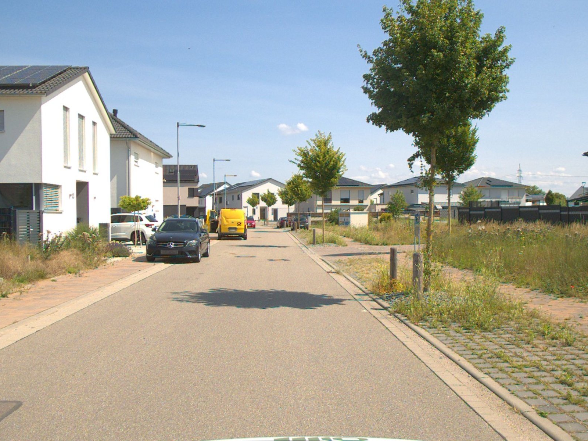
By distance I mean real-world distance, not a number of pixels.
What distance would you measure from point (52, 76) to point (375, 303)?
687 inches

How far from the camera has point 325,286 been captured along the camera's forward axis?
1348cm

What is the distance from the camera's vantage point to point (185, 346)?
23.1 feet

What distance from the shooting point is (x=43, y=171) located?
21080 millimetres

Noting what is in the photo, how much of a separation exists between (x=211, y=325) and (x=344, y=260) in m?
13.0

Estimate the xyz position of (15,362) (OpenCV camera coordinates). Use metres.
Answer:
(-2.92, 1.42, 6.20)

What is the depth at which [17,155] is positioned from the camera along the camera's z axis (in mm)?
20993

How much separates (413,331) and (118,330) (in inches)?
157

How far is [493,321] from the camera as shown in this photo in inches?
317

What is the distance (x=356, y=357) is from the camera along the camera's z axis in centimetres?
666

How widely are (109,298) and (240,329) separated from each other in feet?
13.2

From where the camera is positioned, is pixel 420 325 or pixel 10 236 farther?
pixel 10 236

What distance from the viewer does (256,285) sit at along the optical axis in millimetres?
13492

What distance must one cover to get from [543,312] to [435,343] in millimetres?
2293

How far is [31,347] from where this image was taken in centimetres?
699

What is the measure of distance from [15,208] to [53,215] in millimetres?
1344

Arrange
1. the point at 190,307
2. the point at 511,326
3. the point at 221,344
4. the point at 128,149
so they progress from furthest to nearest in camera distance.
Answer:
the point at 128,149 > the point at 190,307 > the point at 511,326 > the point at 221,344

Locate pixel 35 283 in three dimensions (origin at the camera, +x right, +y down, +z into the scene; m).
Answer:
(-5.70, 1.32, 13.02)

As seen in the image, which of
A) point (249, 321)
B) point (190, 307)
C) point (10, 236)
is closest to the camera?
point (249, 321)

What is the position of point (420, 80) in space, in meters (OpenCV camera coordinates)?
(2.15, -2.26, 10.06)

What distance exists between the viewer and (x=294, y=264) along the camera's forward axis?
1967cm

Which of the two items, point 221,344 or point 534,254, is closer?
point 221,344
